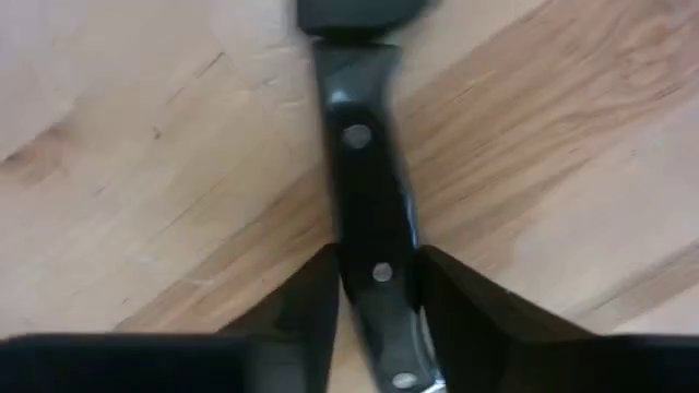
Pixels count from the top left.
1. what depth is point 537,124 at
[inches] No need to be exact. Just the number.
4
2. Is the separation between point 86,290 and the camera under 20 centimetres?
Yes
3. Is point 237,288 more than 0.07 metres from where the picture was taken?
Yes
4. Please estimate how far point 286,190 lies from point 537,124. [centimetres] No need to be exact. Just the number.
7
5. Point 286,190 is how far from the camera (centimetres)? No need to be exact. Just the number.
10
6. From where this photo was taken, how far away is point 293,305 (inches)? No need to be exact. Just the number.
3
